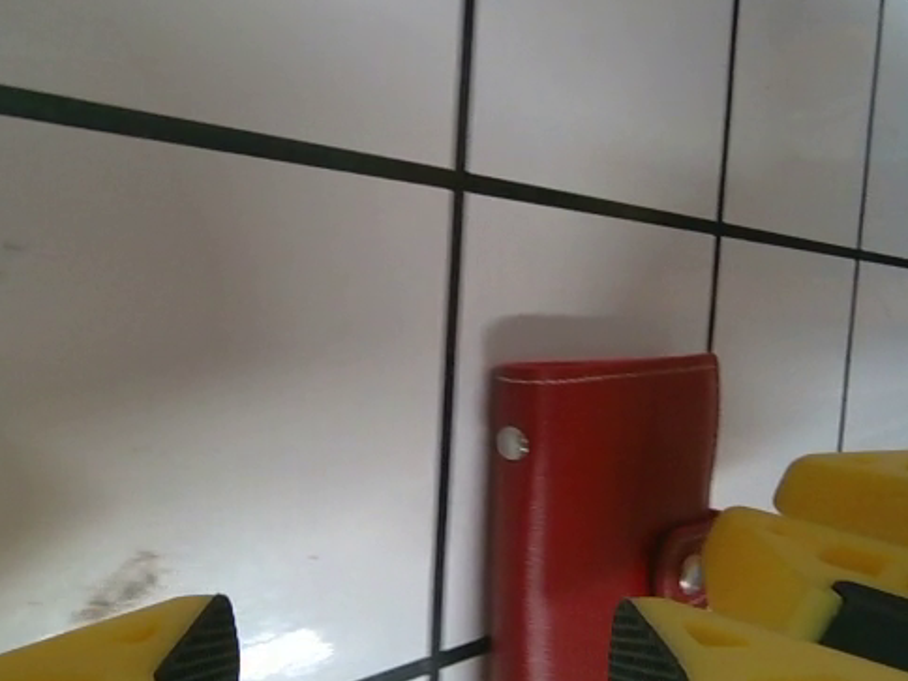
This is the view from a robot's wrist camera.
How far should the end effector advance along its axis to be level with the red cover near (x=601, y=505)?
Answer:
6.4 centimeters.
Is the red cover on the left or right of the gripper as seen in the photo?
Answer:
Right.
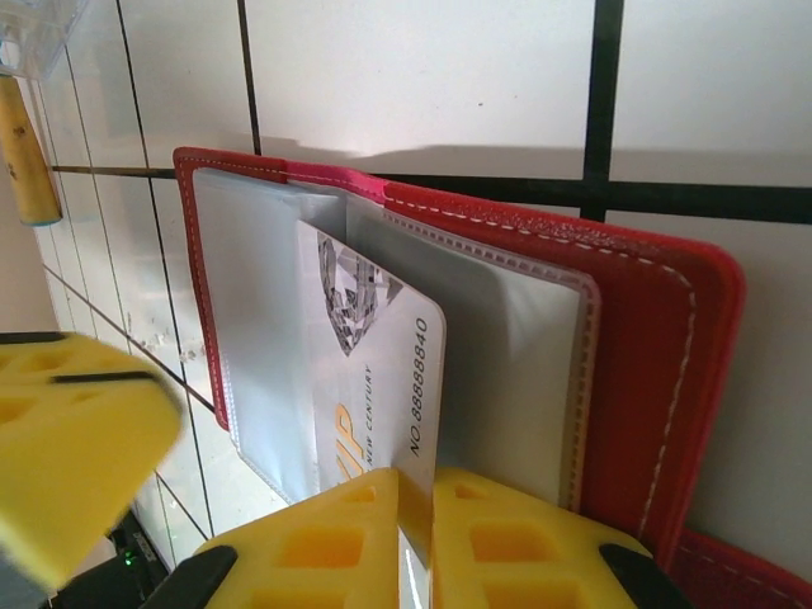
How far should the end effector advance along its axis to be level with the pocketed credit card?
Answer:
0.6 centimeters.
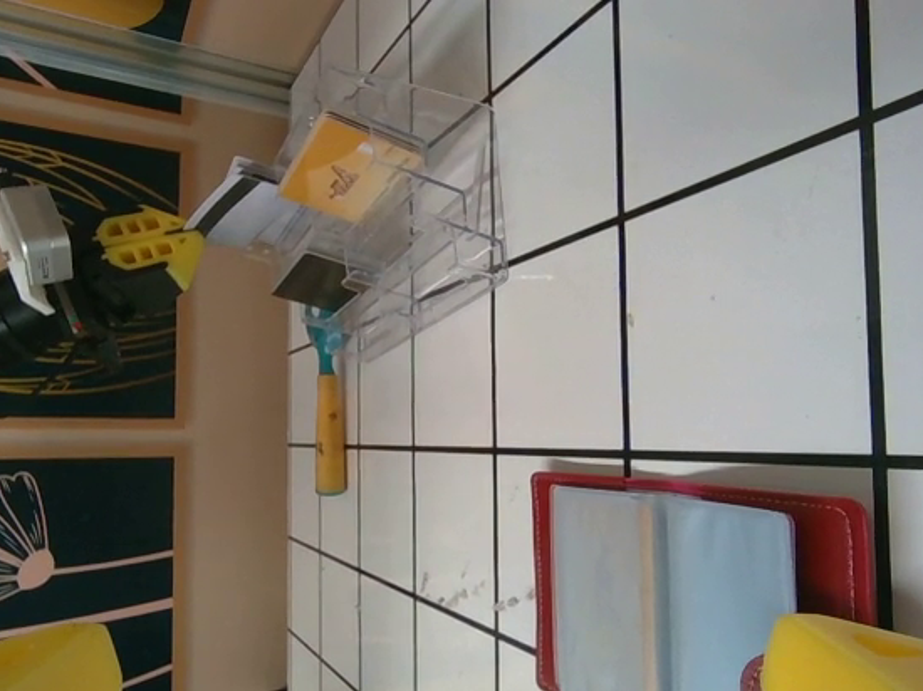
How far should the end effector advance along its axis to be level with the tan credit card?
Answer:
30.7 centimeters.
